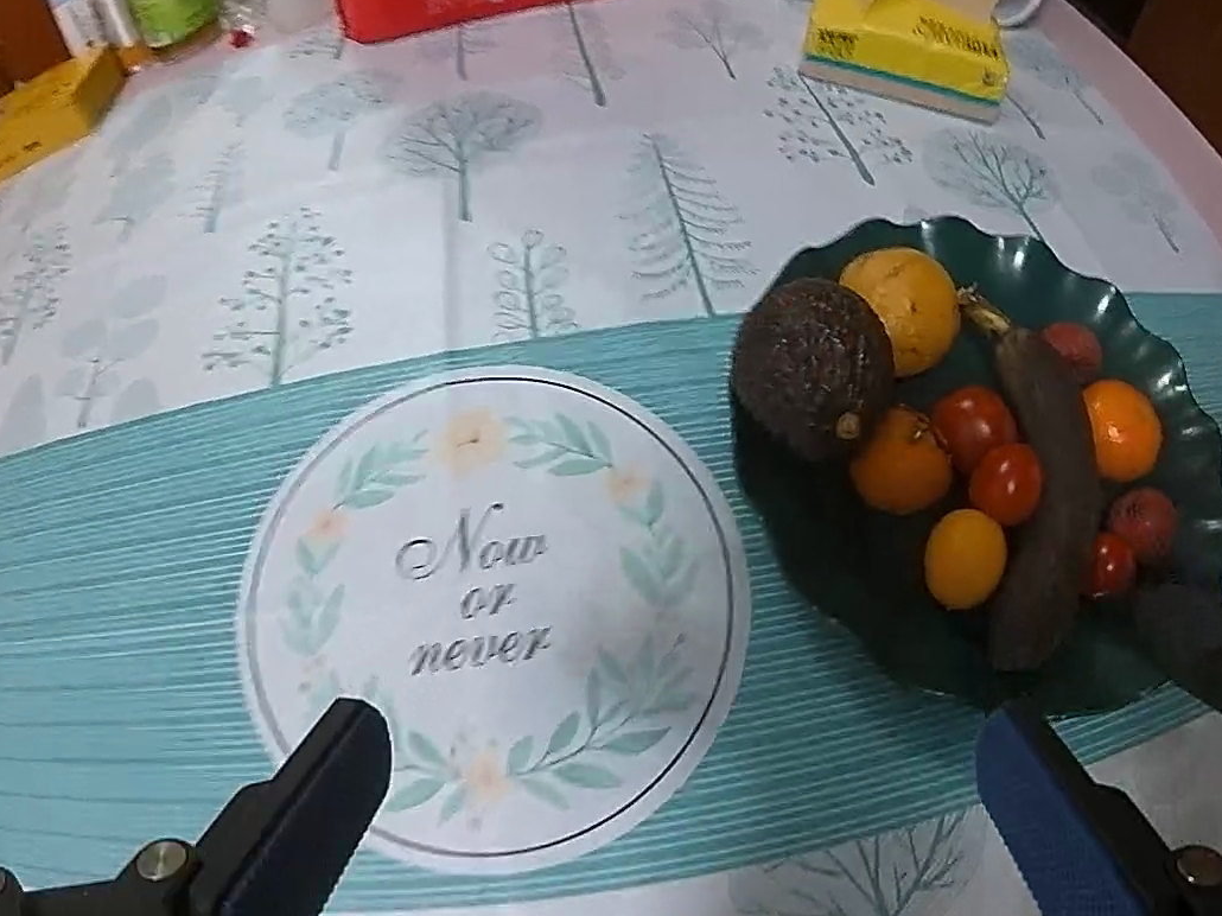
> Moving straight from the camera at a steady speed, which of the dark avocado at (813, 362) or the yellow tissue pack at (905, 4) would be reached sooner?
the dark avocado
> Reading the photo left to right like a line of English text, do you come to the dark avocado after or before the photo's centre?
after
> Sharing only one half of the picture, left or right, which half would mostly show the dark avocado?
right
